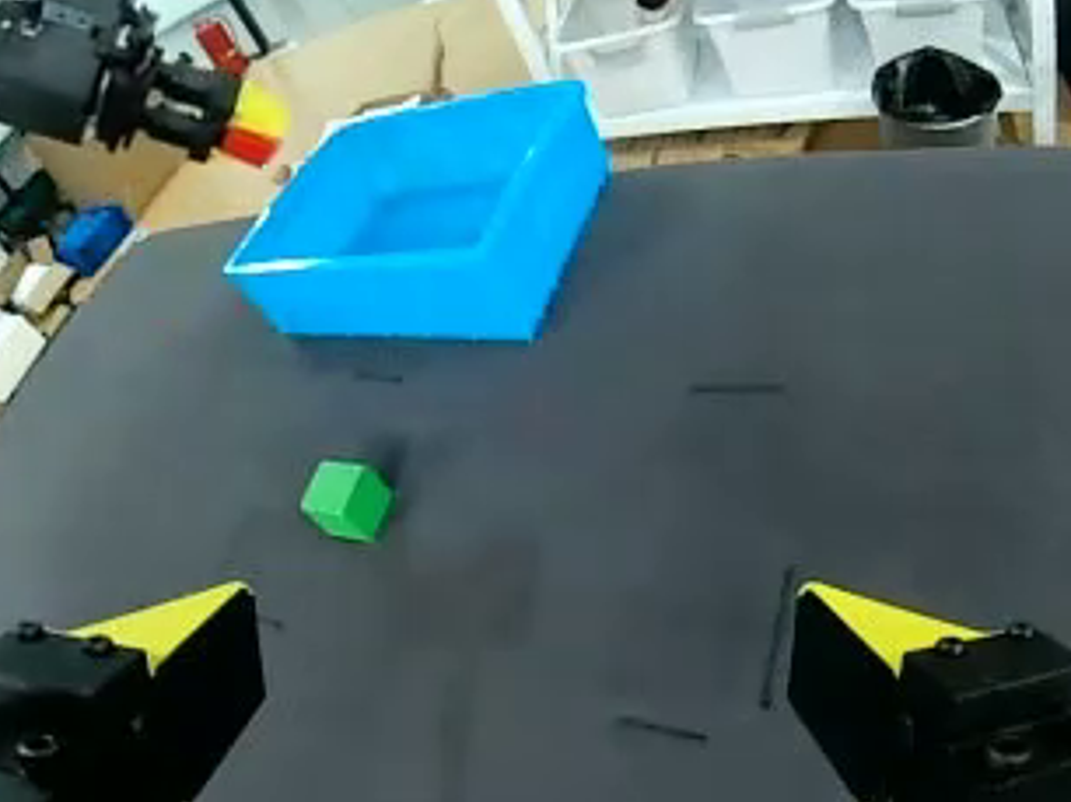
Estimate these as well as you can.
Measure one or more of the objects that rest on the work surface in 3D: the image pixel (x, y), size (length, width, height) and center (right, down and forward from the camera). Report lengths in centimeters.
- green cube: [341, 499], [3.3, 3.3, 2.6], [-9.5, 5.6, 37.3] cm

